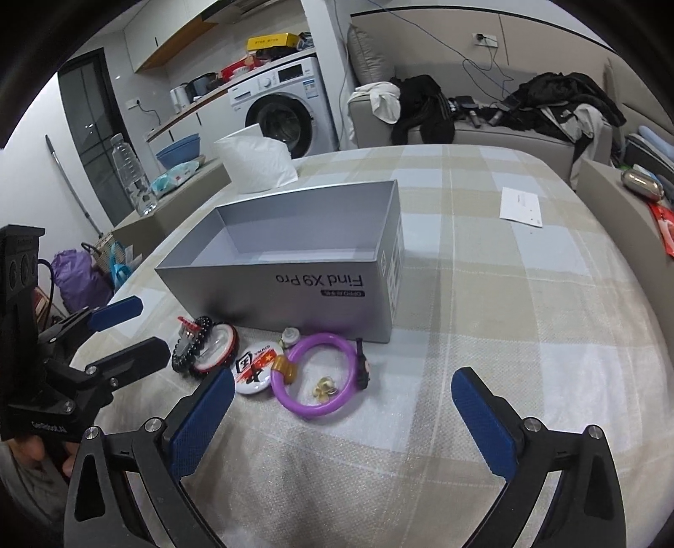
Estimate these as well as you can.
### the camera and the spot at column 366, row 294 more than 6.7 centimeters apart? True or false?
True

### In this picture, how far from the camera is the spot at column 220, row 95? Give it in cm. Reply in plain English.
The range from the camera to the spot at column 220, row 95 is 118.4 centimeters.

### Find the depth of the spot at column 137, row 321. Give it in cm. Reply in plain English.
The camera sees the spot at column 137, row 321 at a depth of 23.3 centimeters.

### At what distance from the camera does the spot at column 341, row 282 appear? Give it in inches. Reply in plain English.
From the lens, the spot at column 341, row 282 is about 4.9 inches away.

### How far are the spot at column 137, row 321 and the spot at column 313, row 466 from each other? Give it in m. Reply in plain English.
The distance of the spot at column 137, row 321 from the spot at column 313, row 466 is about 0.265 meters.

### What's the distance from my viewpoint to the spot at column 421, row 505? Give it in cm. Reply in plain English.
From where the picture was taken, the spot at column 421, row 505 is about 8.5 centimeters away.

